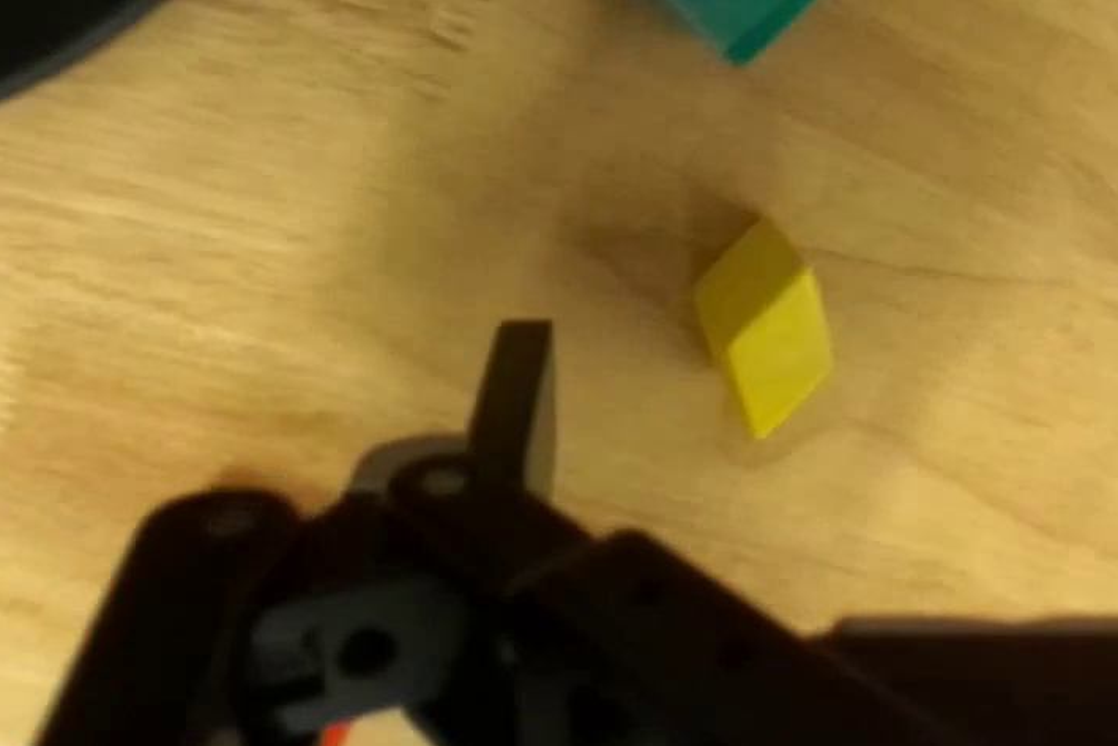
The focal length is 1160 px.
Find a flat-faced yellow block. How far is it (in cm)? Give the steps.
Pixel: (760, 308)
Endpoints: (729, 248), (804, 398)
Span in pixels = √((804 - 729)² + (398 - 248)²) = 168 px
Physical span ≈ 3.1 cm
Distance = focal length × physical span / span in pixels = 1160 × 3.1 / 168 = 21.4 cm
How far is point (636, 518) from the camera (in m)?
0.244
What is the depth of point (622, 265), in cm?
22.1
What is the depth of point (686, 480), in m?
0.242
